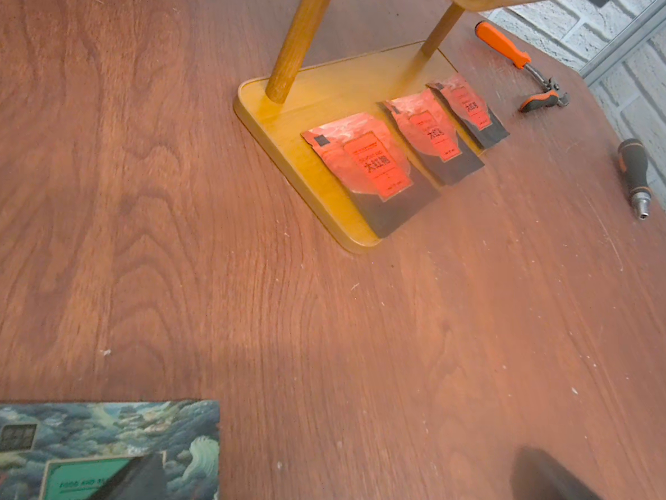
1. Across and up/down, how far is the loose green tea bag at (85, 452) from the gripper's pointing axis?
3.7 inches left and 1.4 inches down
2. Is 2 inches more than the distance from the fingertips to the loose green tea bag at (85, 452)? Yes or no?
No
